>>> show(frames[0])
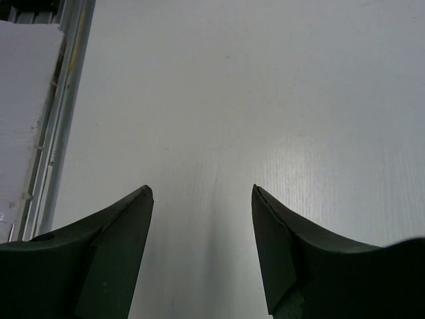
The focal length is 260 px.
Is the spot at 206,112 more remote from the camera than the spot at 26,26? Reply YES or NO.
NO.

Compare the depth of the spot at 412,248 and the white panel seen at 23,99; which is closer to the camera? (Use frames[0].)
The spot at 412,248.

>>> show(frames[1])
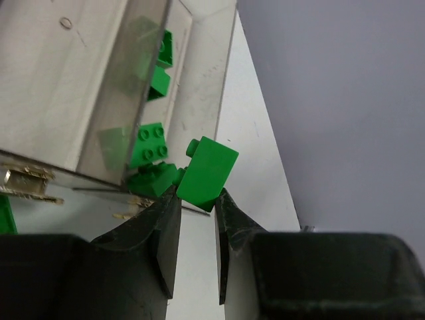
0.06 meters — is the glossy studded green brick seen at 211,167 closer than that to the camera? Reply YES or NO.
NO.

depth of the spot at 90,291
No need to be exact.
0.05 meters.

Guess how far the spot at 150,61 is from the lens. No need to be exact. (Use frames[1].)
0.17 meters.

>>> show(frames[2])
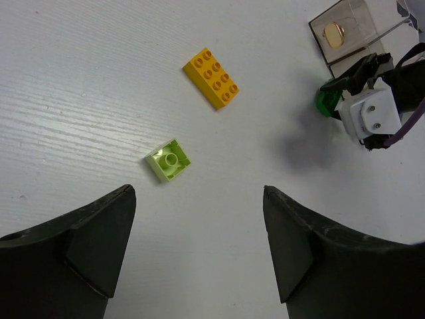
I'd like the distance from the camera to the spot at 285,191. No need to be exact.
0.36 meters.

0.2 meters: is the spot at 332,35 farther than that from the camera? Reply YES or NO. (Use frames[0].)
YES.

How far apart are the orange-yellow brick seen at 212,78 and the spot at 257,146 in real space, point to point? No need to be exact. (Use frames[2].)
0.11 meters.

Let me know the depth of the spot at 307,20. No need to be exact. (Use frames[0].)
0.34 meters.

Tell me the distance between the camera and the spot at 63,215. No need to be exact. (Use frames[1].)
0.18 meters.

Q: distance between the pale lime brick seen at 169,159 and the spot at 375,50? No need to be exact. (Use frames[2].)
0.53 meters.

